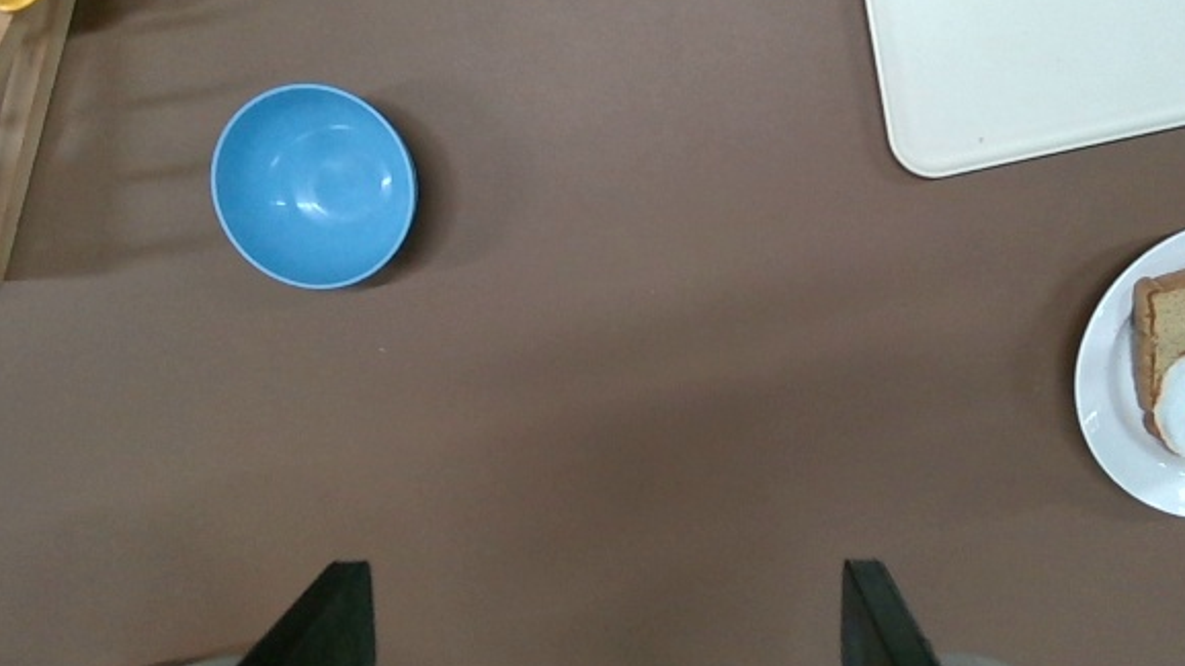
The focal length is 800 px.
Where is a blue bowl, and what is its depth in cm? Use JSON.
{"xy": [314, 181], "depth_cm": 55.8}
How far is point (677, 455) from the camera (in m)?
0.600
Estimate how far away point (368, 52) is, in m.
0.554
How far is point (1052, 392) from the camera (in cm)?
59.0
